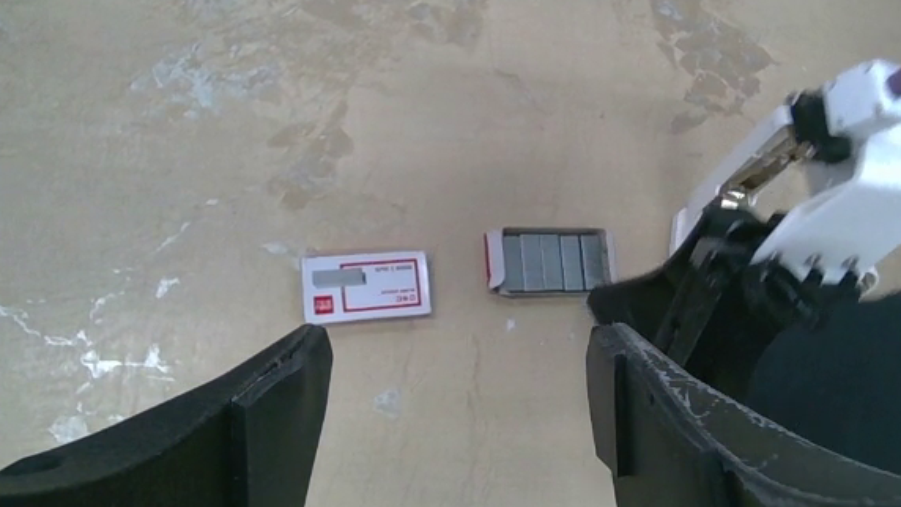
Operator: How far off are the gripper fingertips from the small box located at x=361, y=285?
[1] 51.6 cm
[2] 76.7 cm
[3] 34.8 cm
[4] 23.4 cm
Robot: 4
